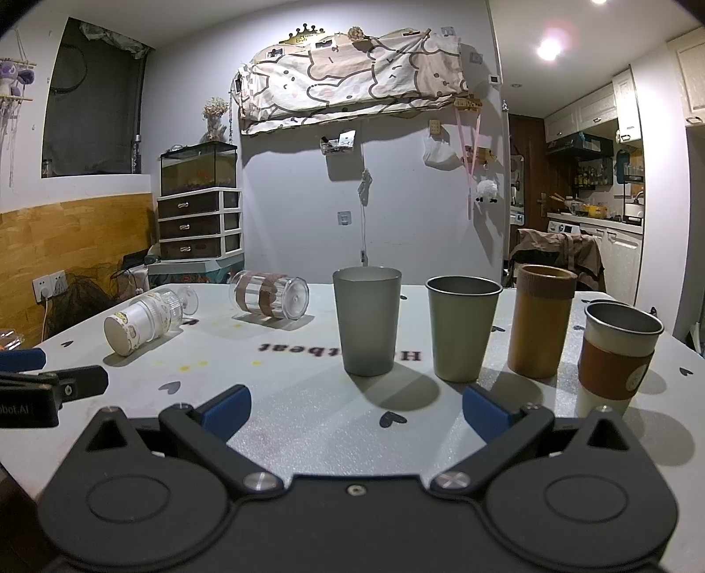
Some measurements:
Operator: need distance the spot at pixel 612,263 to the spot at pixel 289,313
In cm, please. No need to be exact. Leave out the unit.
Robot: 220
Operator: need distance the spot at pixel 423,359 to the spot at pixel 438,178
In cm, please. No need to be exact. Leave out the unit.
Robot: 99
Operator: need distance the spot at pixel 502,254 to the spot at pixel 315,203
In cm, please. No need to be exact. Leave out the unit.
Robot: 78
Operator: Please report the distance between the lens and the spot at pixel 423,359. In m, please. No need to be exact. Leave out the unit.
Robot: 0.39
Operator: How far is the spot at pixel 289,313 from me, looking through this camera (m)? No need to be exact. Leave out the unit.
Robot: 0.52
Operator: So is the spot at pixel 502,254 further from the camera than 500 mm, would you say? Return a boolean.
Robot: True
